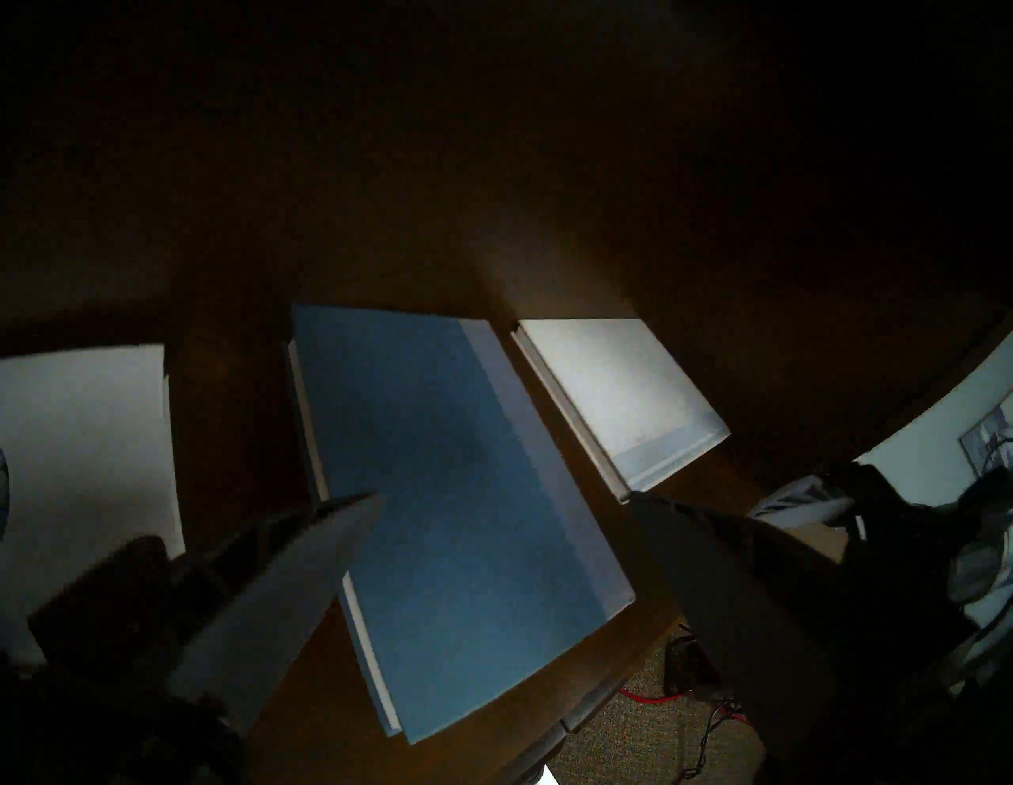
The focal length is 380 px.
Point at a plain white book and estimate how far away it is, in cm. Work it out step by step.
Pixel: (619, 390)
Edge pixels: (575, 319), (677, 471)
Size in pixels = sqrt((677 - 575)^2 + (471 - 319)^2) = 183 px
Physical size: about 18.5 cm
Depth = focal length * physical size / size in pixels = 380 * 18.5 / 183 = 38.4 cm
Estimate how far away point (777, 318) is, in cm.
45.9
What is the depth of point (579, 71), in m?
0.19
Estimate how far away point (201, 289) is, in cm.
19.0
